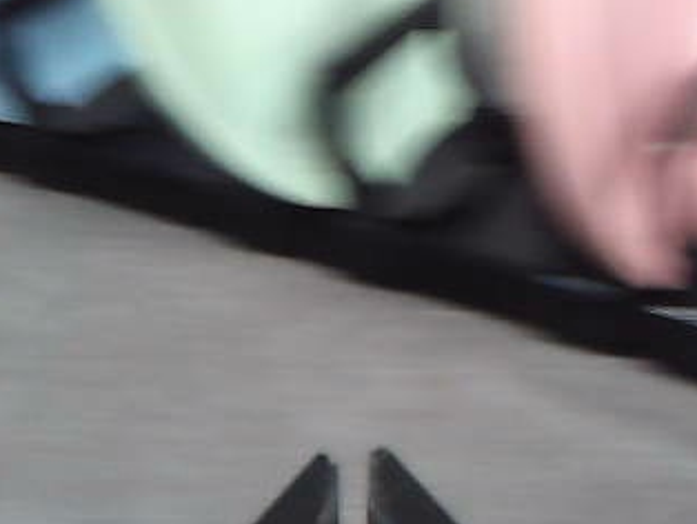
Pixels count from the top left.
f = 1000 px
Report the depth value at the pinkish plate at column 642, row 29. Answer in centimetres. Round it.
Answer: 34
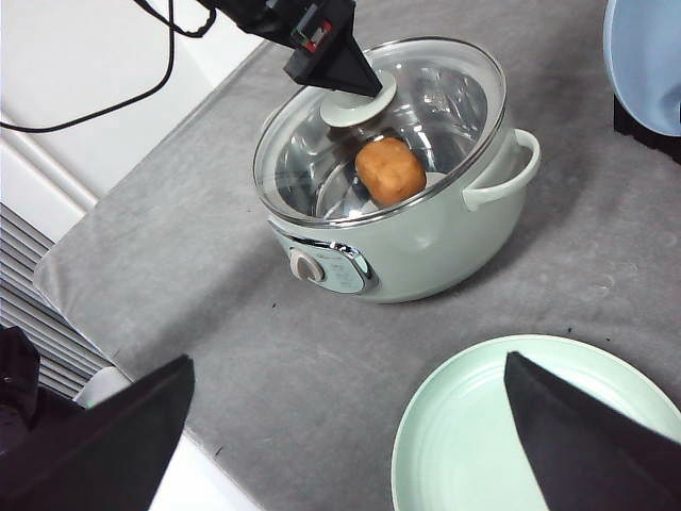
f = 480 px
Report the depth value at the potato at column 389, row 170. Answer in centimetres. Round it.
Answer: 45
